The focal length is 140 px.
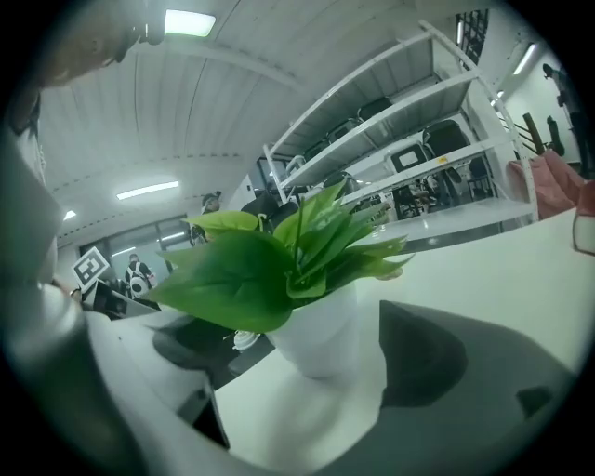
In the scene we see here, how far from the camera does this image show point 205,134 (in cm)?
168.6

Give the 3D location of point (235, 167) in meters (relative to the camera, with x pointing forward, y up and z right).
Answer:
(2.927, 1.605, -1.428)

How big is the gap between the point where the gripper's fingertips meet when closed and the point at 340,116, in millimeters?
1644

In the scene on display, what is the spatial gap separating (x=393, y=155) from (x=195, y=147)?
2.788 m

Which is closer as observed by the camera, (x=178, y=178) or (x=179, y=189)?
(x=178, y=178)

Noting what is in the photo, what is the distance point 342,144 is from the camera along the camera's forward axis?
90.2 cm

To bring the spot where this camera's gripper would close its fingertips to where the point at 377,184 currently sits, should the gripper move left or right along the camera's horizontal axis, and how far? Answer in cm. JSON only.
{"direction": "right", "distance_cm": 54.6}

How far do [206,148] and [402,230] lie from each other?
3.055 m

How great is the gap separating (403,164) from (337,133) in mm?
584

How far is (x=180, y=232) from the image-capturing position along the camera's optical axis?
3.344m

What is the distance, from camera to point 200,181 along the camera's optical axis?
2.858 m

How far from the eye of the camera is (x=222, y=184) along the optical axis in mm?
3434

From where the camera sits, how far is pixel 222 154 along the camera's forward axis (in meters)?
2.354

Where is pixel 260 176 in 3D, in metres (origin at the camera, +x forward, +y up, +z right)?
(5.539, 2.544, -1.518)

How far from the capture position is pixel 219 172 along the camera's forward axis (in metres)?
2.865

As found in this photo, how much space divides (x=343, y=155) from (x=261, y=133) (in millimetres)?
1892

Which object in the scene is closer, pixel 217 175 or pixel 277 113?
pixel 277 113

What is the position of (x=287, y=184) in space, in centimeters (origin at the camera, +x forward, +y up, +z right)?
(140.1, 54.0, -9.3)

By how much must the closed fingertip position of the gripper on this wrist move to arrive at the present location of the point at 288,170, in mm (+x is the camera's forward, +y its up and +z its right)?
(1391, 800, -84)

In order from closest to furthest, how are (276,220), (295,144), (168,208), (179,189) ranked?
1. (276,220)
2. (295,144)
3. (179,189)
4. (168,208)

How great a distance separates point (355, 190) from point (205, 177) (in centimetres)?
328.2

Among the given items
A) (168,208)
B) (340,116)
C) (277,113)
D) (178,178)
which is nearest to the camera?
(340,116)

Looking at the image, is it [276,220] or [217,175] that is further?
[217,175]

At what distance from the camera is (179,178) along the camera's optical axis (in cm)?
237.1

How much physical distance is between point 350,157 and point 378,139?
319mm

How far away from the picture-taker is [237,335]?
1.424ft
